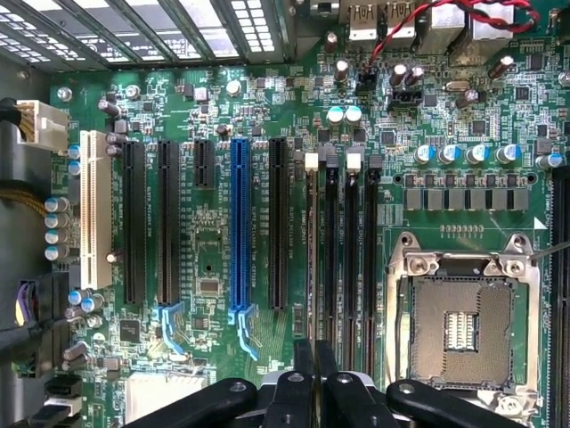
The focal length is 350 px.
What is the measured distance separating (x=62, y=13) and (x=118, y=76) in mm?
54

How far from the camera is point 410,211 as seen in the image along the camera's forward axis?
0.608 feet

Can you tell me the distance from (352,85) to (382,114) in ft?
0.074

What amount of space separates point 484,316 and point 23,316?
0.229 metres

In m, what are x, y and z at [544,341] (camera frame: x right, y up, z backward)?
(0.135, -0.064, -0.179)

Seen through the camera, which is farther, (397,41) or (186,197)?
(186,197)

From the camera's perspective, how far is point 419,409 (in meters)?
0.085

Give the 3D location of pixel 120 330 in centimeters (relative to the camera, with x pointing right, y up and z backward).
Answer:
(-9.5, -6.5, -20.3)

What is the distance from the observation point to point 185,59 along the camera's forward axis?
0.190 meters

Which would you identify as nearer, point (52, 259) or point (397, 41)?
point (397, 41)

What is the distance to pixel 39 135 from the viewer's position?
182 millimetres

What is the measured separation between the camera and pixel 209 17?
150mm

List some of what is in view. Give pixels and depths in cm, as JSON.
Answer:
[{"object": "bare processor socket", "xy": [458, 325], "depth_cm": 18.3}]

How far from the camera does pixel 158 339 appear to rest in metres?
0.200

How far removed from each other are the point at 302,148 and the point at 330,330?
0.326ft

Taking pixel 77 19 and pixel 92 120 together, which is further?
pixel 92 120

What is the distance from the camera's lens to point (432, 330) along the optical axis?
0.602ft

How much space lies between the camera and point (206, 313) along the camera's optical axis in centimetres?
19.8
